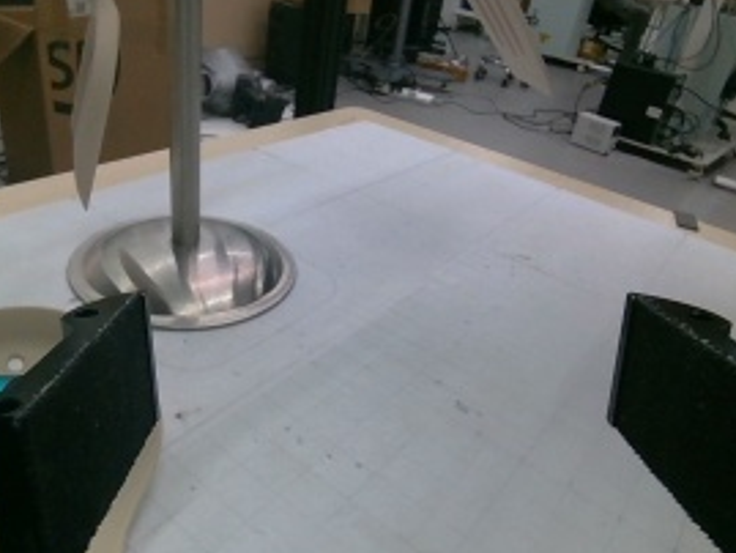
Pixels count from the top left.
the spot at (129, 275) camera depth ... 14.5 inches
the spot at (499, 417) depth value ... 12.5 inches
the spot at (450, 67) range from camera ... 145.5 inches
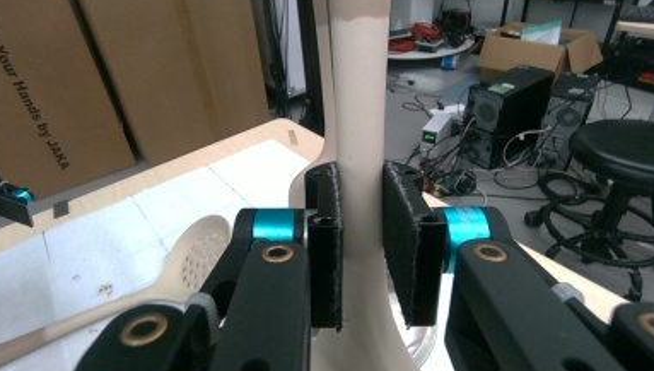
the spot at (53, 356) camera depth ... 14.3 inches
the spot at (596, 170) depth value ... 37.4 inches
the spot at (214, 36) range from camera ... 71.4 inches
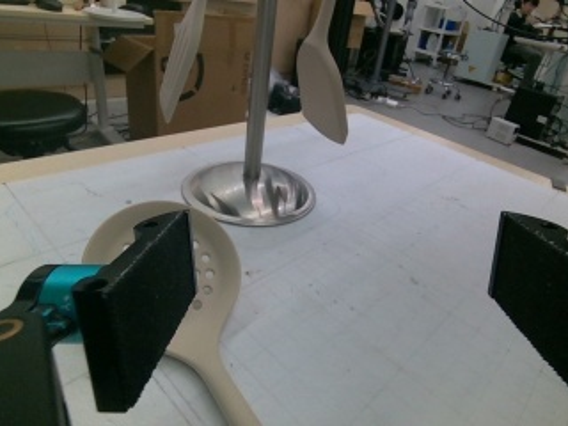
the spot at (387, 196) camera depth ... 18.7 inches
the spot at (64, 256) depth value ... 12.3 inches
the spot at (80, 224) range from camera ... 13.8 inches
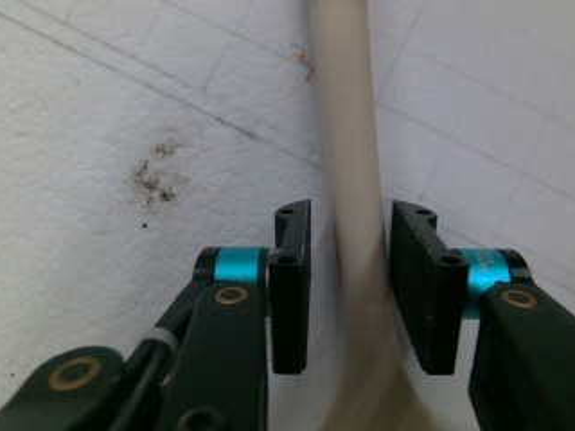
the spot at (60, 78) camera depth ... 4.7 inches
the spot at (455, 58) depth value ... 4.4 inches
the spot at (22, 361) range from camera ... 4.5 inches
